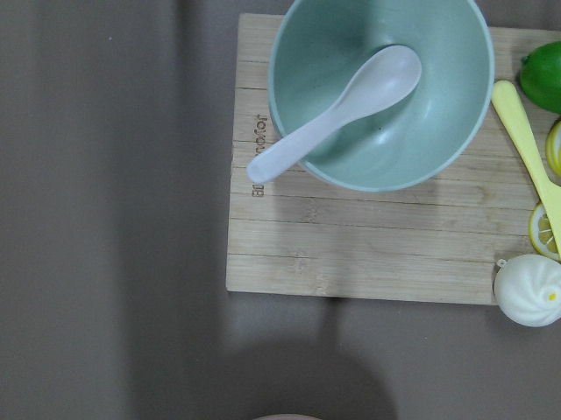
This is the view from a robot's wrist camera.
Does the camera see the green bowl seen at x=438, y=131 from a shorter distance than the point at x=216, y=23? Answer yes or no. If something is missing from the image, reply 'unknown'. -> Yes
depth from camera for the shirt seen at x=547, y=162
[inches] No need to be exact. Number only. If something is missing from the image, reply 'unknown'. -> unknown
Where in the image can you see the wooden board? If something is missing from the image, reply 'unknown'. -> x=350, y=254
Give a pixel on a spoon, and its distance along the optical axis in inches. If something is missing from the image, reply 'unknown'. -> x=334, y=114, 10 in
